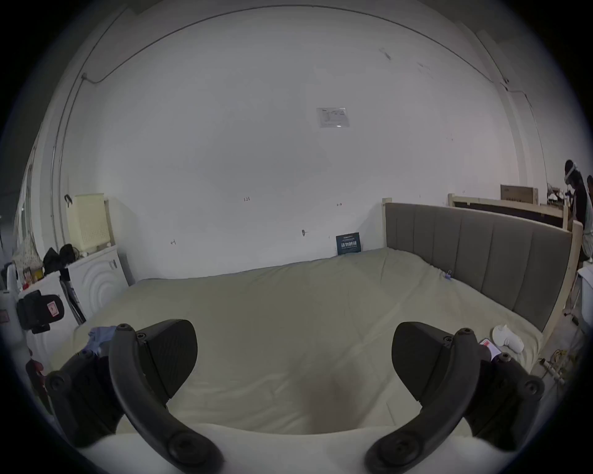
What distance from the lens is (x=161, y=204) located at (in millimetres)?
1057

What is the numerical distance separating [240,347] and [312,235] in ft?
2.838

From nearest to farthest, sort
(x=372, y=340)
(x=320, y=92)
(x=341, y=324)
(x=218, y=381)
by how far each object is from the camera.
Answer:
1. (x=218, y=381)
2. (x=372, y=340)
3. (x=341, y=324)
4. (x=320, y=92)

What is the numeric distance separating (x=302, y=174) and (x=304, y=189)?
0.334 feet

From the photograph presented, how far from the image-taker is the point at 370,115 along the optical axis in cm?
104.3

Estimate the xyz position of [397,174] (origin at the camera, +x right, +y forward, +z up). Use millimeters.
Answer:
(769, 1146, 479)

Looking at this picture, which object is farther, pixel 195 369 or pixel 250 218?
pixel 250 218

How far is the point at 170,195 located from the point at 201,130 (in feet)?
1.700

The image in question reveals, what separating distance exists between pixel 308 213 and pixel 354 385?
3.291 feet

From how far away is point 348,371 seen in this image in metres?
0.332

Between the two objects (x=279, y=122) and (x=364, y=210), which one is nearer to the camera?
(x=279, y=122)

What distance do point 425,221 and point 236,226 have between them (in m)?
1.118

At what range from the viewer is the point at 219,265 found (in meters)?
1.177

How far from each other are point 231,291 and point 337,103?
141.5 centimetres

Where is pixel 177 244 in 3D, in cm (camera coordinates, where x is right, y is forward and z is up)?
(-89.9, 112.7, -5.1)

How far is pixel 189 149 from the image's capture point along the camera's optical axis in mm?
998

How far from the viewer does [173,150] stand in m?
0.986

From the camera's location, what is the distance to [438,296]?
0.470m

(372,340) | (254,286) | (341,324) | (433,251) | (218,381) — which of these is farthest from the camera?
(254,286)

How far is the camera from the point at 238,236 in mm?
1150

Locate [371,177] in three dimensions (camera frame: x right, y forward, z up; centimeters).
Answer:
(53.8, 114.0, 42.7)

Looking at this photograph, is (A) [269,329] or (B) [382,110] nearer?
(A) [269,329]

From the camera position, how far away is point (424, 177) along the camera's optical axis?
1165 millimetres
